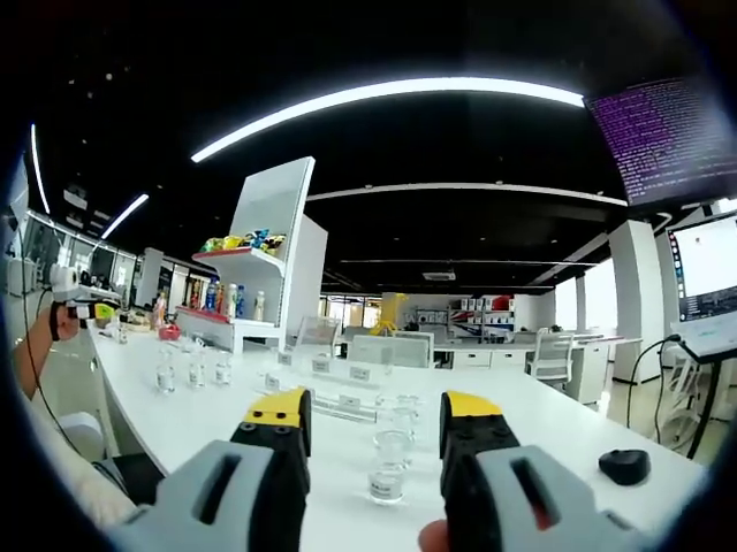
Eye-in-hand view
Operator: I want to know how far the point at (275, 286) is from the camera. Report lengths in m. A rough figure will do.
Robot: It's 1.37 meters away.
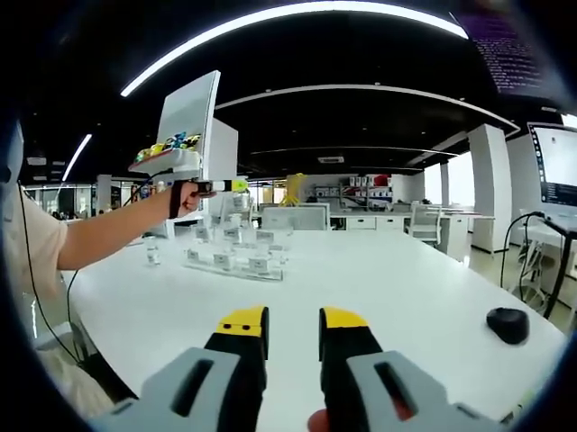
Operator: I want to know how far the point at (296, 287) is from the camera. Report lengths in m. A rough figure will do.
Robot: It's 0.41 meters away.
